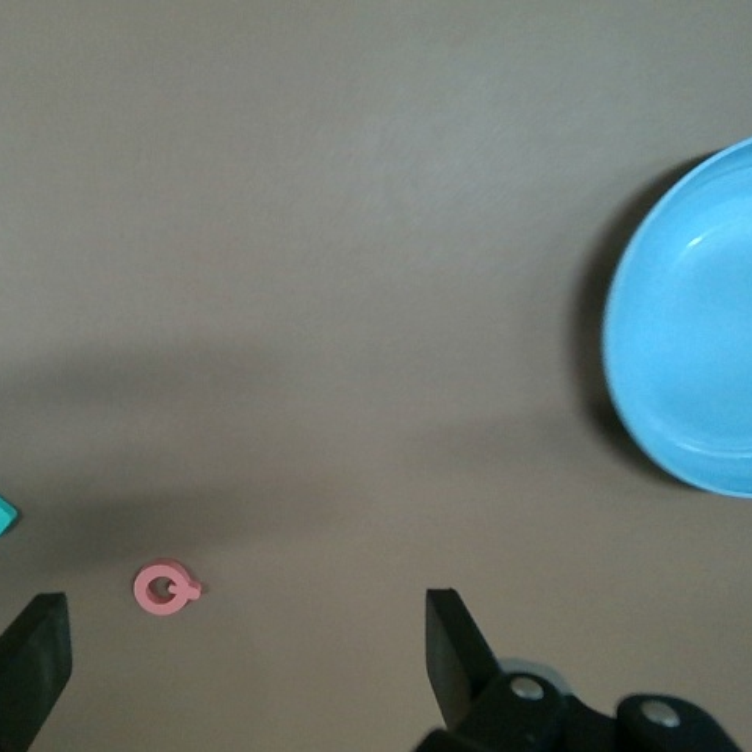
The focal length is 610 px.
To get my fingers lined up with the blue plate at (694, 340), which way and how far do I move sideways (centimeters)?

right 24.3

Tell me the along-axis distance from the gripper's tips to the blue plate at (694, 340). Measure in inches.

7.2

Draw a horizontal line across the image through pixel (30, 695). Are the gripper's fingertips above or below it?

above

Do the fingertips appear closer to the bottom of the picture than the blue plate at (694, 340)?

yes

